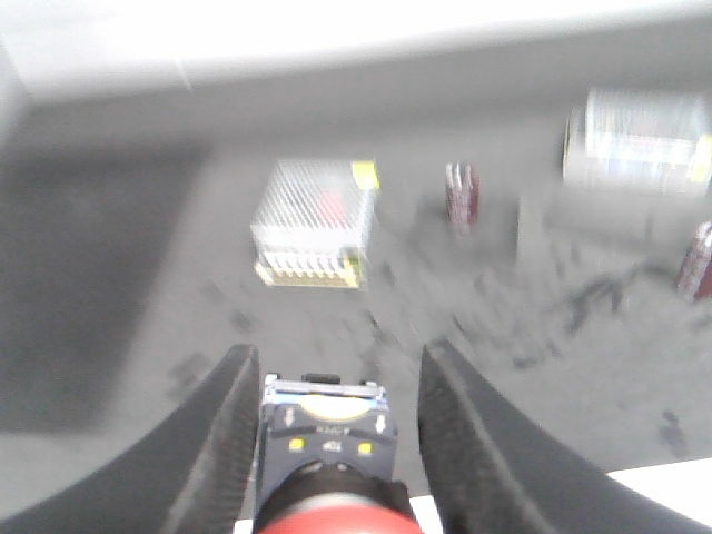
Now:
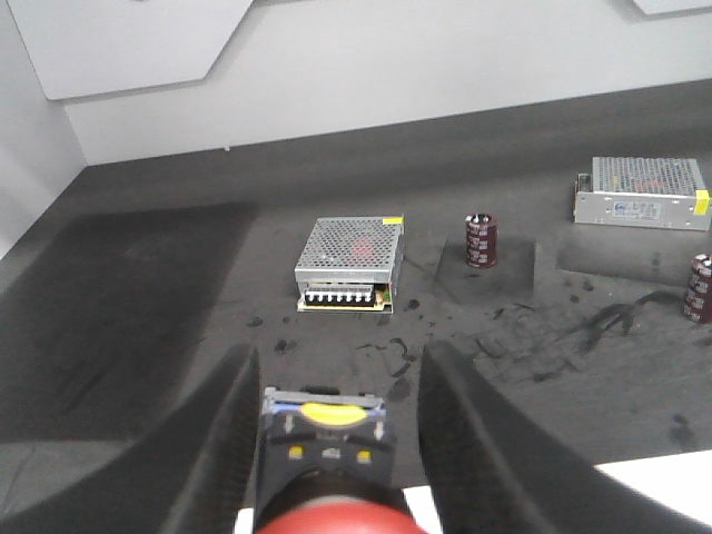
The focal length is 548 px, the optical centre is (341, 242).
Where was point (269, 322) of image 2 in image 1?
[225, 289]
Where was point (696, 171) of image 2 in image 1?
[699, 122]
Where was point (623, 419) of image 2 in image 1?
[609, 415]
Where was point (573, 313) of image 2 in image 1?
[558, 285]
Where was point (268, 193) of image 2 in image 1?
[228, 129]
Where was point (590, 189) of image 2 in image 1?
[583, 140]
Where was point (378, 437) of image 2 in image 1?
moved
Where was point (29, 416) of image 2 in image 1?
out of view
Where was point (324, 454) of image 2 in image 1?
moved
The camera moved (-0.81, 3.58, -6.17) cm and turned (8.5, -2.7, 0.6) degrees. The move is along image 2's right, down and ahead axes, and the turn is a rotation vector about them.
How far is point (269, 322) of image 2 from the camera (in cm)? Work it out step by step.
Same point in image 1: (225, 289)
Lens distortion: small
Corrected for the turn = (225, 289) rotated by (-8.5, 2.7, -0.6) degrees = (250, 373)
Parallax in y = 373 - 322 = 51 px
Pixels from centre = 373 - 242 = 131 px
Depth = (focal length * move down - pixels from centre * move ahead) / parallax = (548 * 3.58 - 131 * (-6.17)) / 51 = (1961.84 - (-808.27)) / 51 = 2770.11 / 51 = 54.3 cm
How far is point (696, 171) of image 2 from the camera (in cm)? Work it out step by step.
Same point in image 1: (699, 122)
Lens distortion: small
Corrected for the turn = (699, 122) rotated by (-8.5, 2.7, -0.6) degrees = (728, 199)
Parallax in x = 728 - 696 = 32 px
Pixels from centre = 728 - 341 = 387 px
Depth = (focal length * move right - pixels from centre * move ahead) / parallax = (548 * (-0.81) - 387 * (-6.17)) / 32 = (-443.88 - (-2387.79)) / 32 = 1943.91 / 32 = 60.7 cm
